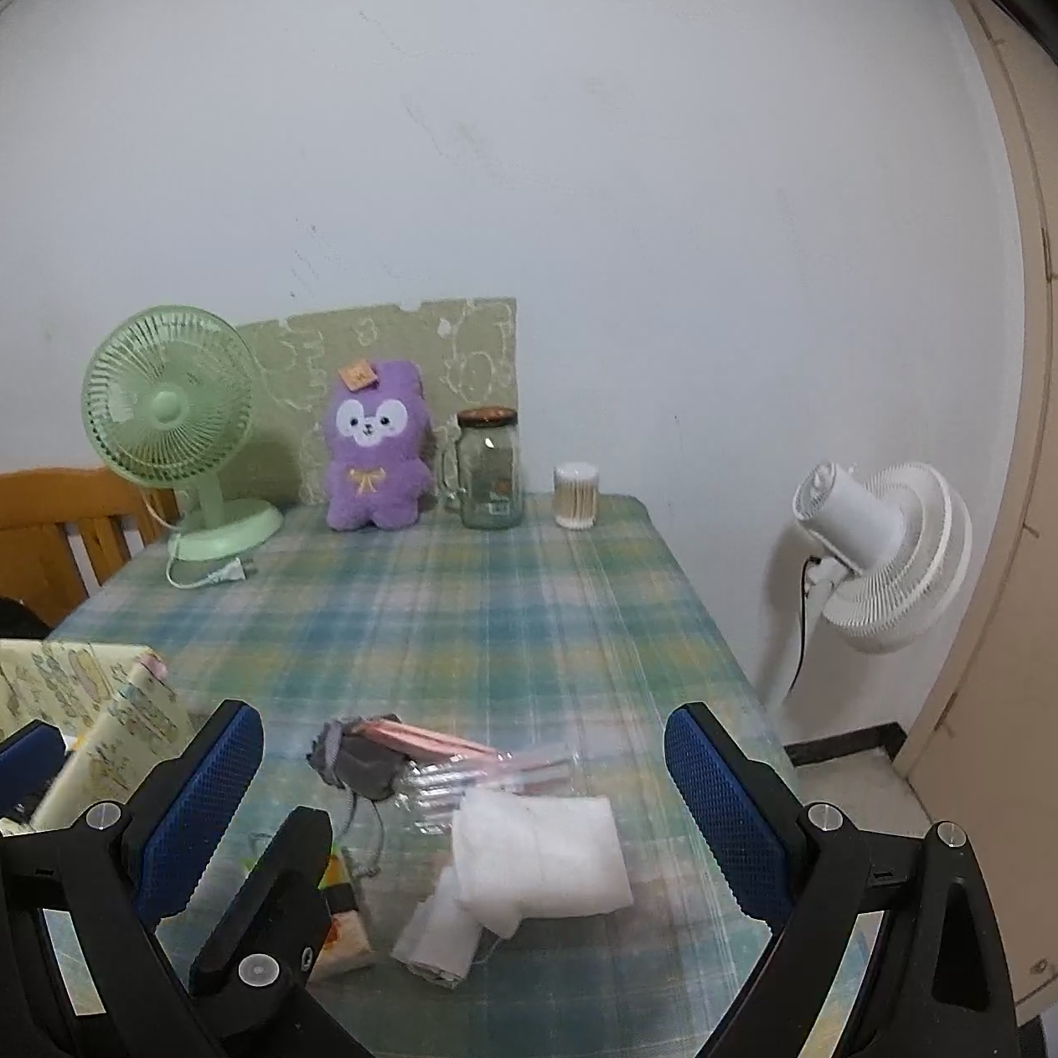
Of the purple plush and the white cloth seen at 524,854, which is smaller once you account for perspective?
The white cloth.
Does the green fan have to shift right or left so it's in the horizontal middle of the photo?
Right.
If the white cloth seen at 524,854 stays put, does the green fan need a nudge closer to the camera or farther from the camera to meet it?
Closer.
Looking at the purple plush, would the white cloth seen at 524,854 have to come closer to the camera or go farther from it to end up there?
Farther.
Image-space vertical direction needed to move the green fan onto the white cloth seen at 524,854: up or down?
Down.
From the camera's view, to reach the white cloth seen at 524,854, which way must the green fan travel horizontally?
Right.
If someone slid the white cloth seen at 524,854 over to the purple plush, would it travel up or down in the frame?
Up.
